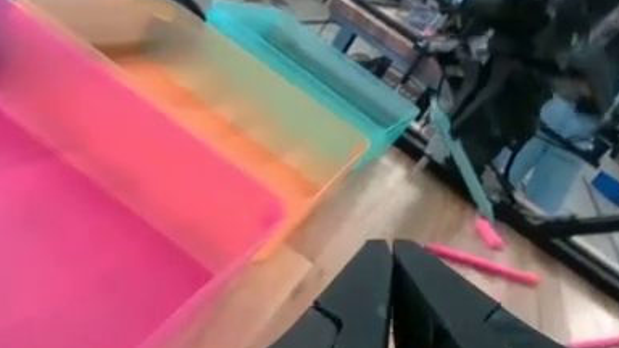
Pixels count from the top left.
The camera sees the spot at pixel <260, 84> at a depth of 0.526m.
The camera sees the spot at pixel <505, 261> at a depth of 0.610m.
The camera sees the spot at pixel <112, 108> at a depth of 0.343m.
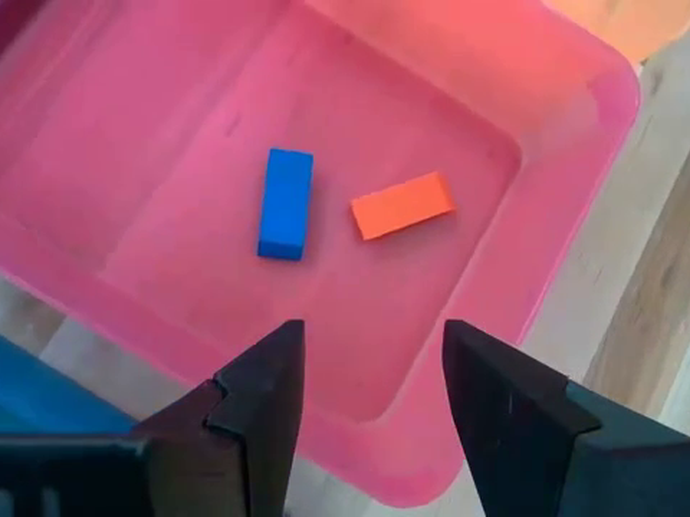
The camera sees the spot at pixel <587, 185> at a depth of 0.173m.
The camera sees the spot at pixel <345, 249> at a depth of 0.221m.
The camera sees the spot at pixel <108, 407> at a depth of 0.190m.
